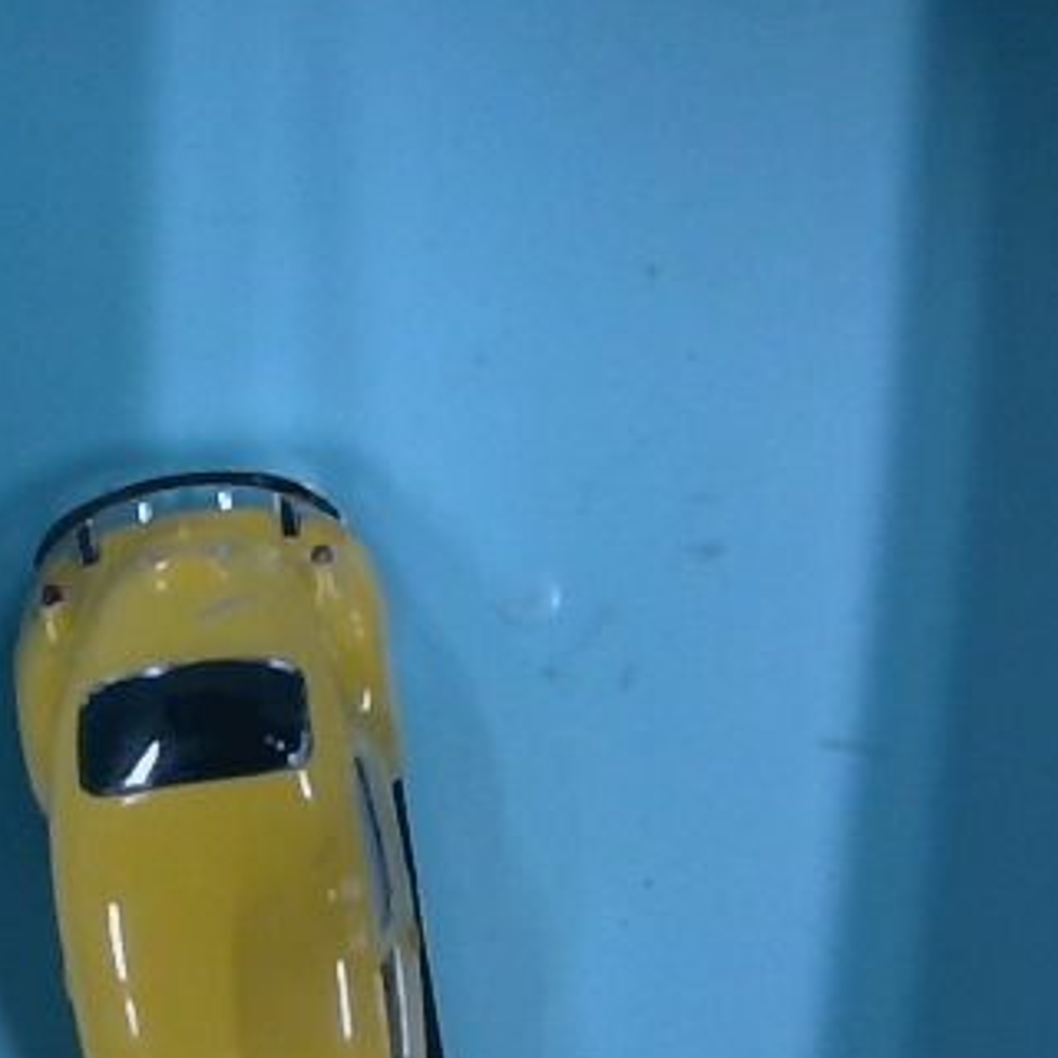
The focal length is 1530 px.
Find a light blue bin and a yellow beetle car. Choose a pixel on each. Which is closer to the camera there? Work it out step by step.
Light blue bin: pixel (805, 252), depth ≈ 20.1 cm
Yellow beetle car: pixel (200, 662), depth ≈ 17.9 cm
Compare the depths: 17.9 < 20.1
Closer: yellow beetle car
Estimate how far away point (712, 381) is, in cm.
20.4
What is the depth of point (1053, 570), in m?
0.208
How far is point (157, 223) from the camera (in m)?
0.200
